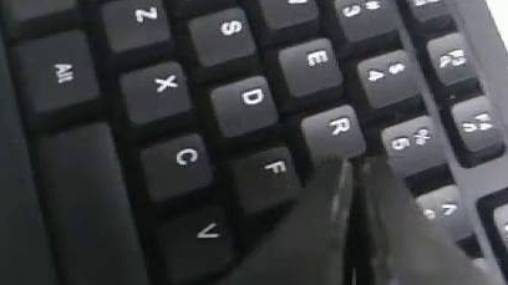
For the TCP to aim directly at the keyboard at <196, 28>, the required in-plane correction is 3.9 centimeters to the left and 2.8 centimeters up.
